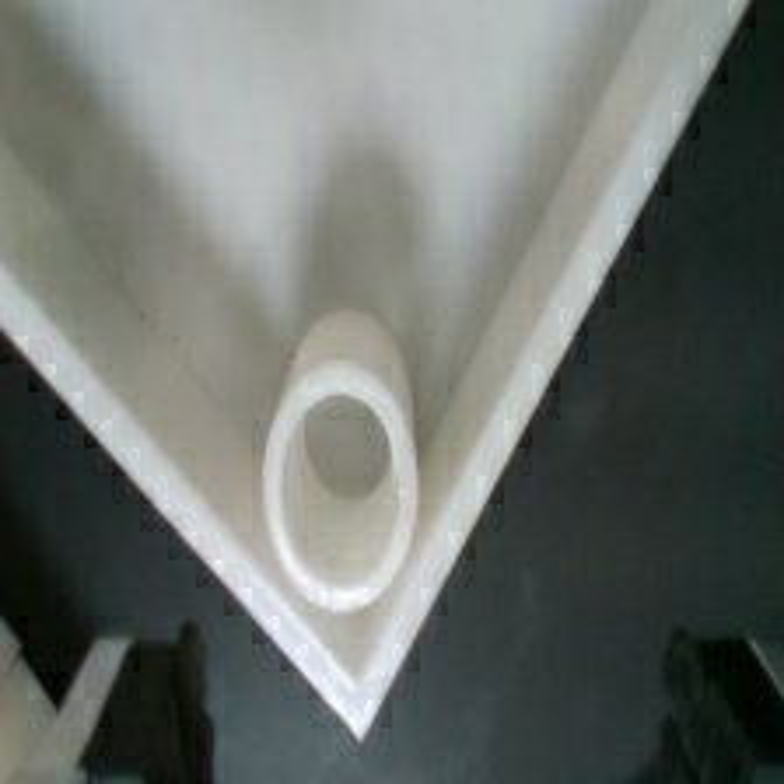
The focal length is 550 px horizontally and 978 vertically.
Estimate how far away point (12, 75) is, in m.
0.126
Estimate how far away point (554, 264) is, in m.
0.118
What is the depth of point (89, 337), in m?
0.118
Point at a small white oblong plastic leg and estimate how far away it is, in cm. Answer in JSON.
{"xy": [341, 554], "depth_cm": 12.4}
